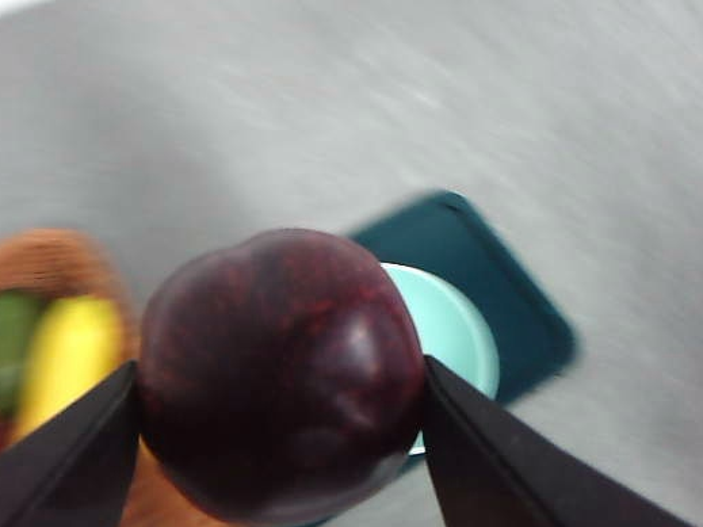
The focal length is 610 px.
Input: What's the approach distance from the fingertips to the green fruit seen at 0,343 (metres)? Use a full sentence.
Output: The fingertips would draw even with the green fruit seen at 0,343 after a forward move of 0.215 metres.
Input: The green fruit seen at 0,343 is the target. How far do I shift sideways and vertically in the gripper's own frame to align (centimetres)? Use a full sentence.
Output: To center the green fruit seen at 0,343 on the tool axis, the gripper moves 16.8 centimetres to the left and 12.2 centimetres down.
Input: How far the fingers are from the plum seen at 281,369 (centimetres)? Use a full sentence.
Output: The Euclidean distance from the gripper fingertips to the plum seen at 281,369 is 2.6 centimetres.
